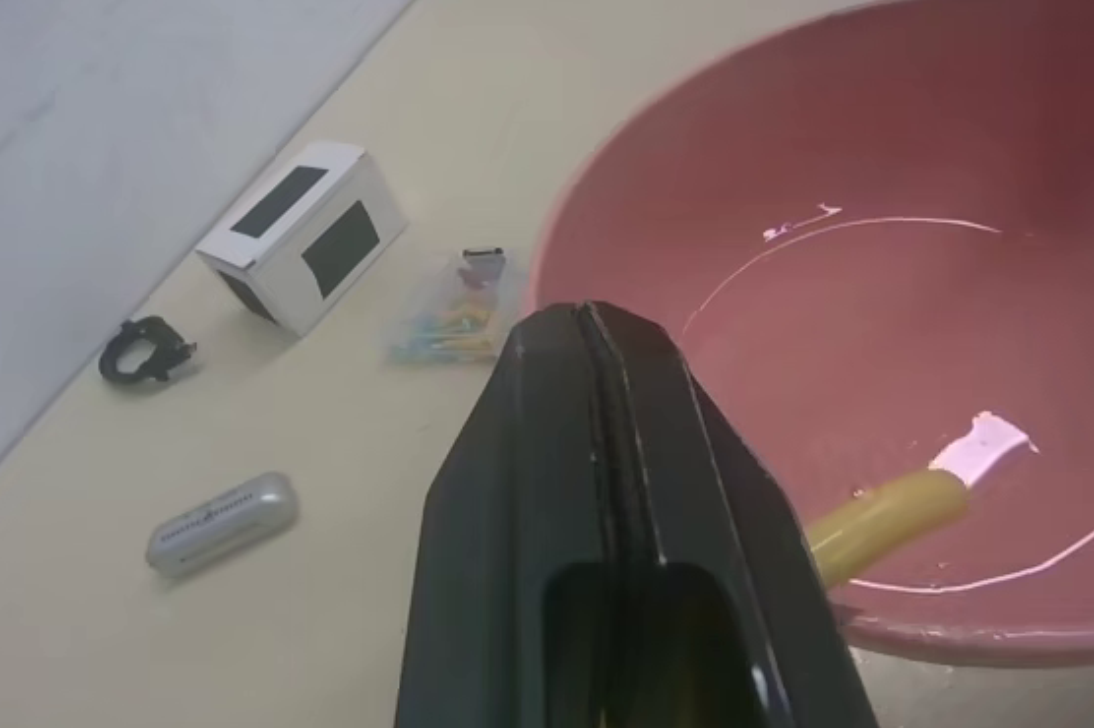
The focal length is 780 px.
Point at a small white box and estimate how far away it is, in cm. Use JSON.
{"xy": [298, 231], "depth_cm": 47.1}
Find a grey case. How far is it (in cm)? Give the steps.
Position in the image: (223, 520)
Edge pixels: (148, 565), (296, 491)
Apparent size = √((296 - 148)² + (565 - 491)²) = 165 px
Physical size ≈ 8.1 cm
Depth = focal length × physical size / apparent size = 780 × 8.1 / 165 = 38.3 cm
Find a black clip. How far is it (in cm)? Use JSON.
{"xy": [144, 351], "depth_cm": 53.6}
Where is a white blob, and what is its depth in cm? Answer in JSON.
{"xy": [980, 441], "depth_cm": 15.6}
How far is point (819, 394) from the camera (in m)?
0.18
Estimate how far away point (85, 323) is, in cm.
59.0
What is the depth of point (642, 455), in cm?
6.4
